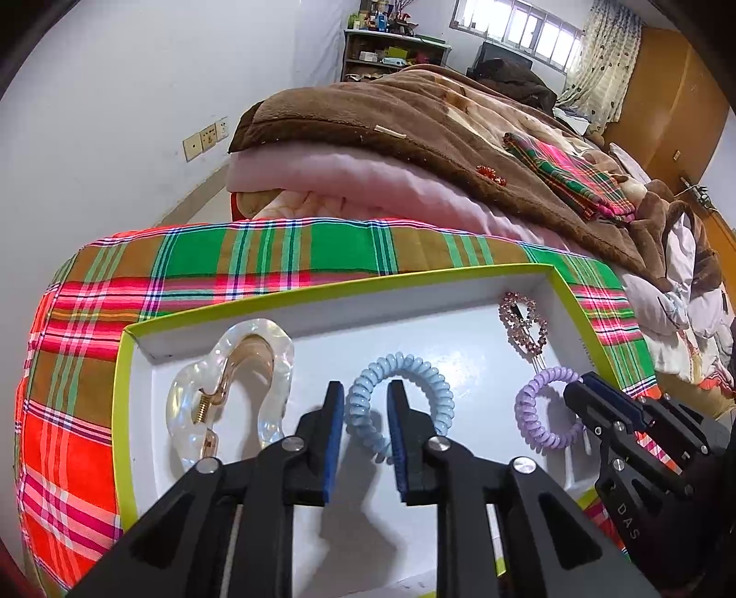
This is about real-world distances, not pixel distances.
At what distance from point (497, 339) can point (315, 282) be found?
0.122 metres

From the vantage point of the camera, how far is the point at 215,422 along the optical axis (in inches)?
4.81

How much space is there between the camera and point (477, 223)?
32.5 centimetres

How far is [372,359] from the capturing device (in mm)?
152

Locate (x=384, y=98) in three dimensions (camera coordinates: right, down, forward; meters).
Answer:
(0.033, -0.346, 0.352)

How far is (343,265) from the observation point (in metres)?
0.184

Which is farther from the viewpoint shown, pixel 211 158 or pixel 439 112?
pixel 211 158

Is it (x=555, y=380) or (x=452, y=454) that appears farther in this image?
(x=555, y=380)

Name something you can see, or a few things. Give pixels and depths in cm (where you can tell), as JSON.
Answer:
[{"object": "pink rhinestone clip", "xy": [525, 322], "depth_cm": 17.9}, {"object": "blue coil hair tie", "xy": [414, 375]}, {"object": "purple coil hair tie", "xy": [538, 414]}, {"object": "brown blanket", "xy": [414, 120], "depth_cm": 34.0}]

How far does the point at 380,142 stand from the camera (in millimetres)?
288

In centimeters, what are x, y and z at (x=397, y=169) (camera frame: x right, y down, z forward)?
(3.9, -17.3, 30.0)

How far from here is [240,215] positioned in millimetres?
406

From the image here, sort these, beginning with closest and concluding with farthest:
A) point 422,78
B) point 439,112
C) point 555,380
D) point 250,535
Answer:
point 250,535, point 555,380, point 439,112, point 422,78

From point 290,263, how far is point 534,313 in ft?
0.588

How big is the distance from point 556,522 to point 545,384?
126mm

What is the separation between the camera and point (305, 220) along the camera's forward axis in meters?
0.201

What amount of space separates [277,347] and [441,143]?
14.98 inches

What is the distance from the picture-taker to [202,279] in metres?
0.166
